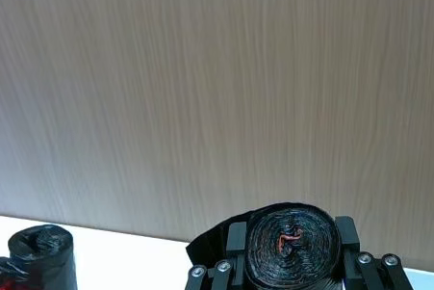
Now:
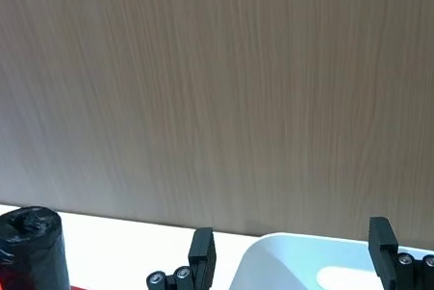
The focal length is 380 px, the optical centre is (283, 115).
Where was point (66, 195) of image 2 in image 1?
[72, 209]
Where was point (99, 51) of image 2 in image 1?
[109, 72]
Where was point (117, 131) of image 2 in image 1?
[124, 148]
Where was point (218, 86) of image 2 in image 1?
[224, 107]
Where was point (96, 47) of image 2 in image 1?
[106, 68]
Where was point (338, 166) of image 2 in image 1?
[339, 185]
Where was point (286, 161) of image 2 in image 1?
[288, 180]
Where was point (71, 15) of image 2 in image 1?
[83, 38]
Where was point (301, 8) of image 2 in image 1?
[305, 34]
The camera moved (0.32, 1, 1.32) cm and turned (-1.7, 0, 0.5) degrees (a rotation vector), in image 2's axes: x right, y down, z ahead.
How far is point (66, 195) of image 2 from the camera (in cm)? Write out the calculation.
Match in image 1: (72, 209)
Lens distortion: small
Corrected for the turn = (72, 209) rotated by (1.7, 0, -0.5) degrees = (74, 199)
Shift in x = 74 - 66 = 8 px, too small to triangulate
Depth by eye ~ 51.3 cm
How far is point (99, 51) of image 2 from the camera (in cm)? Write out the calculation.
Match in image 1: (109, 72)
Lens distortion: small
Corrected for the turn = (109, 72) rotated by (1.7, 0, -0.5) degrees = (108, 62)
Shift in y = 62 - 51 = 11 px
Pixels from centre = 62 - 115 = -53 px
Depth = (focal length * move down - pixels from centre * move ahead) / shift = (380 * 1 - (-53) * 1.32) / 11 = (380 - (-69.96)) / 11 = 449.96 / 11 = 40.9 cm
